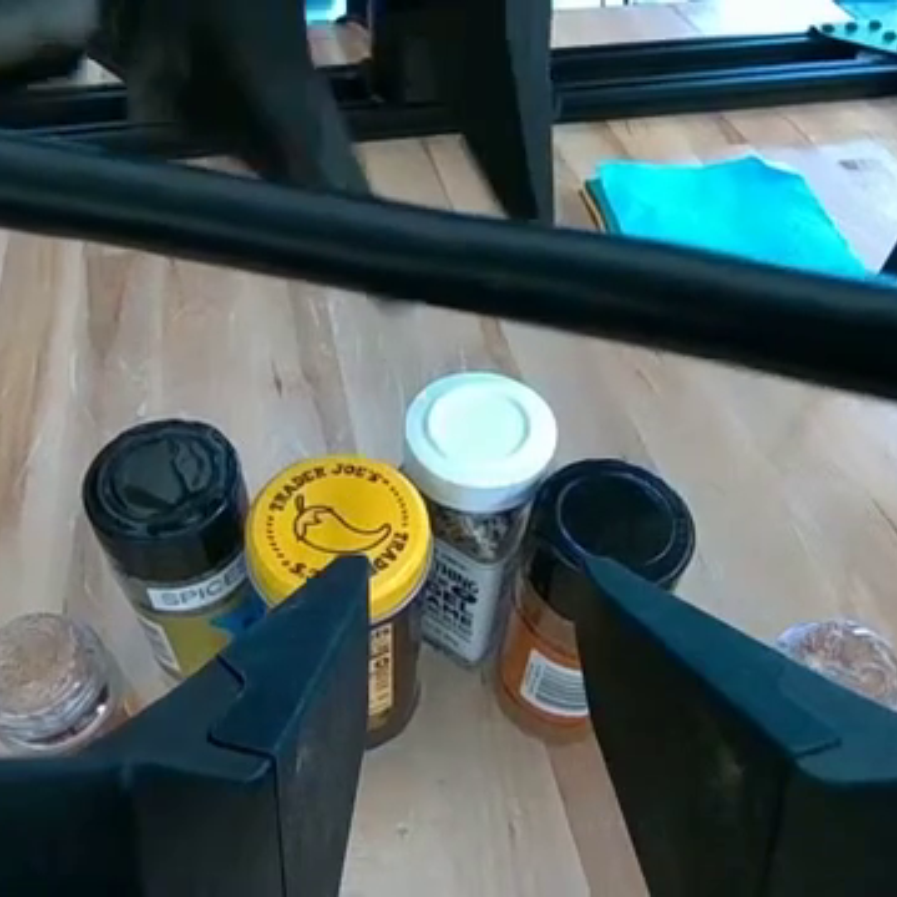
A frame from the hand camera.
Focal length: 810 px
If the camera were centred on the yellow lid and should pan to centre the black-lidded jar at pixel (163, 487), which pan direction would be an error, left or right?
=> right
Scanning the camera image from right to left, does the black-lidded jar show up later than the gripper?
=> yes
